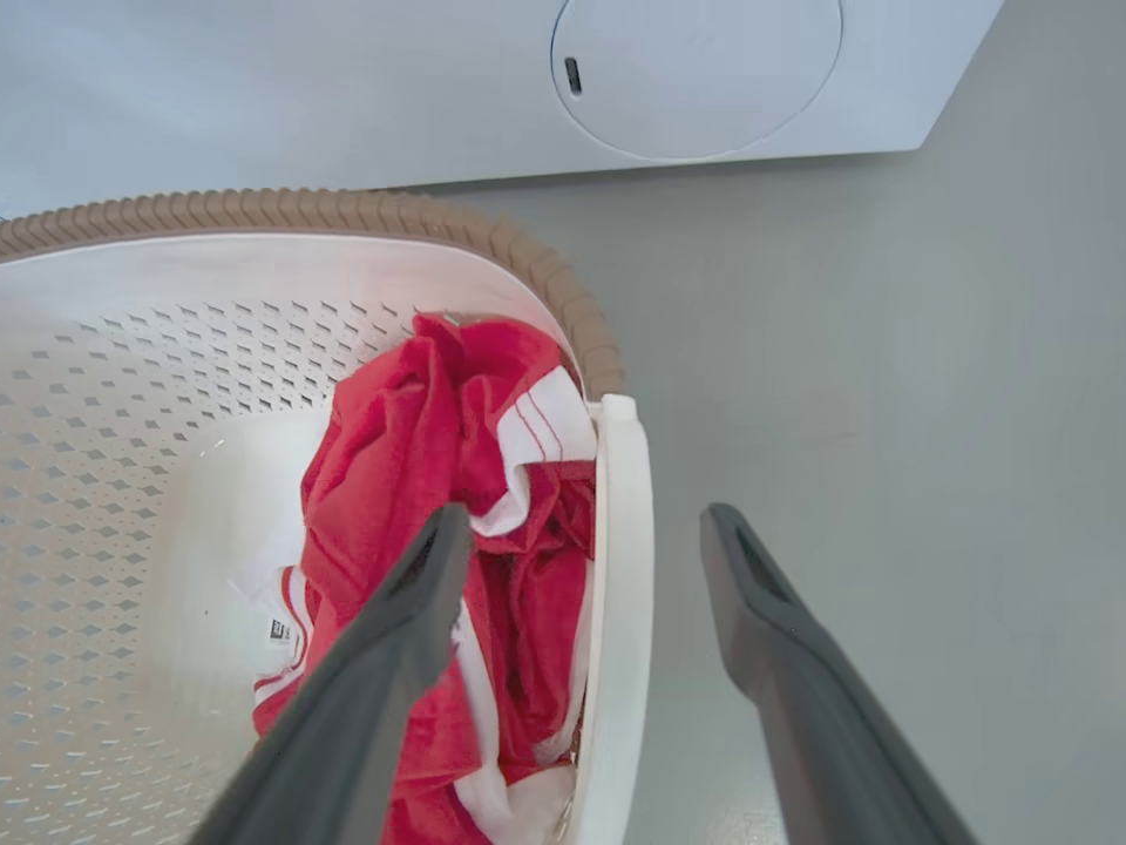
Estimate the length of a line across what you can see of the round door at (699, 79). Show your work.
Actual span ≈ 9.9 cm
Edge pixels: (557, 79), (826, 79)
Apparent span = 826 - 557 = 269 px
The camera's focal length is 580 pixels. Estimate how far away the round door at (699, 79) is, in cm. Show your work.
Distance from the camera = focal length × actual span / apparent span = 580 × 9.9 / 269 = 21.3 cm
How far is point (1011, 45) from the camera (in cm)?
27.7
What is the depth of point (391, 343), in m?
0.233
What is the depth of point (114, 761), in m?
0.258
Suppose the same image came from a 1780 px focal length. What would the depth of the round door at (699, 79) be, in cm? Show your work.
Distance from the camera = focal length × actual span / apparent span = 1780 × 9.9 / 269 = 65.5 cm
